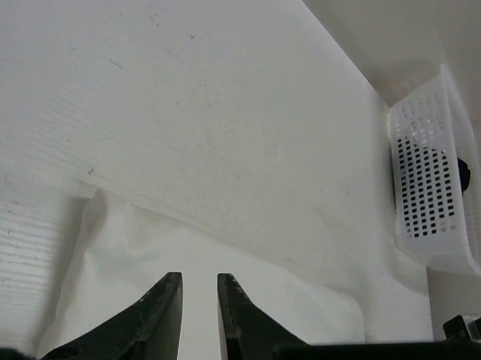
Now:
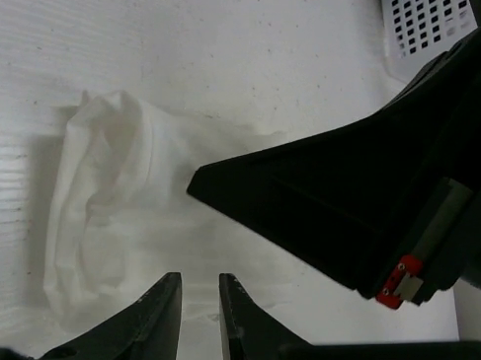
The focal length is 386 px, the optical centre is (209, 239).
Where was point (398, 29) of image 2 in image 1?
[406, 218]
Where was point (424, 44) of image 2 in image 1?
[424, 233]
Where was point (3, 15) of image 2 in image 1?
[207, 190]
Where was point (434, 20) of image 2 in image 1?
[432, 218]
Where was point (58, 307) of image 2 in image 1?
[202, 355]
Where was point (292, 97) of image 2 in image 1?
[335, 253]
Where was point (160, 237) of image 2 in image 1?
hidden
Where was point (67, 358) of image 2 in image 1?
on the gripper
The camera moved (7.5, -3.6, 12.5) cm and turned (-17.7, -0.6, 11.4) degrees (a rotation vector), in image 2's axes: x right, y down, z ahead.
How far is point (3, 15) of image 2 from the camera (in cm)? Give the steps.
Same point in image 1: (207, 190)
Lens distortion: small
With the camera's turn undone = (207, 190) rotated by (17.7, 0.6, -11.4) degrees = (188, 62)
Parallax in x = 188 - 3 = 185 px
Pixels from centre = 188 - 209 = -21 px
Depth = (focal length * move right - pixels from centre * move ahead) / parallax = (386 * 7.5 - (-21) * 12.5) / 185 = (2895 - (-262.5)) / 185 = 3157.5 / 185 = 17.1 cm
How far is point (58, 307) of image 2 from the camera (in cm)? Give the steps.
Same point in image 1: (202, 355)
Lens distortion: small
With the camera's turn undone = (202, 355) rotated by (17.7, 0.6, -11.4) degrees = (217, 232)
Parallax in x = 217 - 58 = 159 px
Pixels from centre = 217 - 209 = 8 px
Depth = (focal length * move right - pixels from centre * move ahead) / parallax = (386 * 7.5 - 8 * 12.5) / 159 = (2895 - 100) / 159 = 2795 / 159 = 17.6 cm
